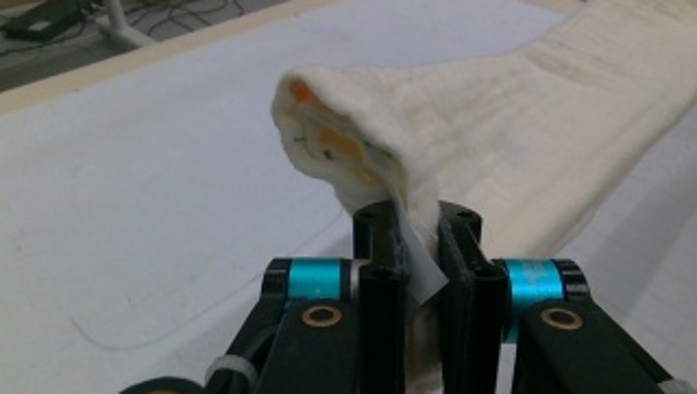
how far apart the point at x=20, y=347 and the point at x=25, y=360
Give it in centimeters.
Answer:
0.8 cm
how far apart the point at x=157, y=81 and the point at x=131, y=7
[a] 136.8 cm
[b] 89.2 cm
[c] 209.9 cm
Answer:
c
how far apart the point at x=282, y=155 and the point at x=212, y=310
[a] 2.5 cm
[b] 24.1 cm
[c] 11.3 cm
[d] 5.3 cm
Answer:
c
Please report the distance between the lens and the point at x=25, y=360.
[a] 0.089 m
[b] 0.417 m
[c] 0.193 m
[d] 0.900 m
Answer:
c
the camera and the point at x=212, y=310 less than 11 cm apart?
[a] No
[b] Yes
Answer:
a
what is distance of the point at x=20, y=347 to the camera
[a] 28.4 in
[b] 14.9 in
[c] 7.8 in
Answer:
c
